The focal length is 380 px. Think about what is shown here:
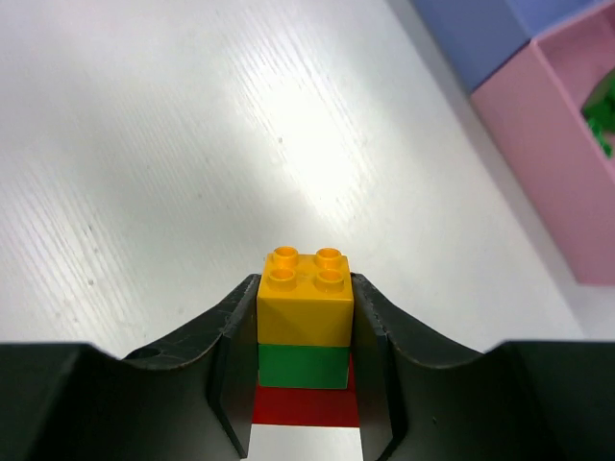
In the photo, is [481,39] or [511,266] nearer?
[481,39]

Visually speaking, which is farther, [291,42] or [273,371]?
[291,42]

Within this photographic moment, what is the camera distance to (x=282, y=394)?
136mm

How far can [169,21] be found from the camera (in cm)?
26.8

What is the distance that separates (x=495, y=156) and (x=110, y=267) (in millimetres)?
284

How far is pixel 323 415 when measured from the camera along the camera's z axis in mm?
137

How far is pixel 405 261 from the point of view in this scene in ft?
0.871

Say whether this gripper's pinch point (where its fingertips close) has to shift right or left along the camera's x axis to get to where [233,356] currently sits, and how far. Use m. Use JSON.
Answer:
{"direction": "left", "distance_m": 0.017}

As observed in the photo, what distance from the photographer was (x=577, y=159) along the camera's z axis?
229 mm

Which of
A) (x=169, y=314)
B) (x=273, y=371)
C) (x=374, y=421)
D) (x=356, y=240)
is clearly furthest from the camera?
(x=356, y=240)

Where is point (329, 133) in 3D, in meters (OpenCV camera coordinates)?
(0.018, -0.069, 0.272)

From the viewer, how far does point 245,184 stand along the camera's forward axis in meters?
0.259

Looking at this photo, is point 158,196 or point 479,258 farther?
point 479,258

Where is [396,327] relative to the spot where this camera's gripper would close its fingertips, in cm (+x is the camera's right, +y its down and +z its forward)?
(2.2, 0.2, -5.9)

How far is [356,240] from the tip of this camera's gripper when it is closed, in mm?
121

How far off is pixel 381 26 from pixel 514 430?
0.309m

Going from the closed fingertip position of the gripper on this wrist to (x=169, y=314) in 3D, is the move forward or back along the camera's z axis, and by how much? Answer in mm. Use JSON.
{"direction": "forward", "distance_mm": 94}

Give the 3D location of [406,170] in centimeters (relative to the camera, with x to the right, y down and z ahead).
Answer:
(7.5, -4.2, 27.5)

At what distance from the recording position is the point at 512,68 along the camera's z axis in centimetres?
23.7

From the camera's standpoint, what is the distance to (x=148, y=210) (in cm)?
25.0

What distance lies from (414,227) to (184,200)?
16.1 cm

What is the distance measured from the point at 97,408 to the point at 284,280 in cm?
8.3

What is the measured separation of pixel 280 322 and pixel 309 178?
158mm

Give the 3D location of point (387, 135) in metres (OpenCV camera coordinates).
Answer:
(0.061, -0.068, 0.277)

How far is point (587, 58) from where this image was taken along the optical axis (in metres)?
0.301

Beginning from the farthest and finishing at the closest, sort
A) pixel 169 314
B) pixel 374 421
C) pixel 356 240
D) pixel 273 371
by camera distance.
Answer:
pixel 356 240
pixel 169 314
pixel 273 371
pixel 374 421

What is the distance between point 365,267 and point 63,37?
0.857ft
